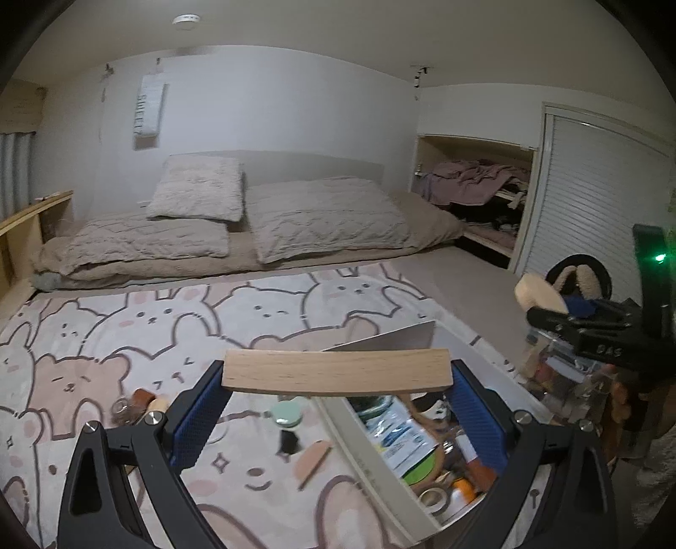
Input: What's the grasp width for the wooden block at (x=271, y=372) in cm? Tell me briefly.
Output: Roughly 1.8 centimetres.
Input: Depth to the wooden block at (x=271, y=372), please. In cm, please. Tell me briefly.
Output: 10.2 centimetres from the camera.
